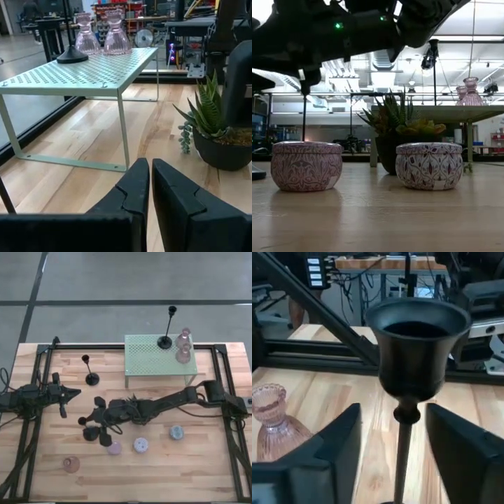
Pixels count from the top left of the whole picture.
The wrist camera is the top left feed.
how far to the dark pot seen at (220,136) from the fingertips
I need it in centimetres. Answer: Approximately 25.9cm
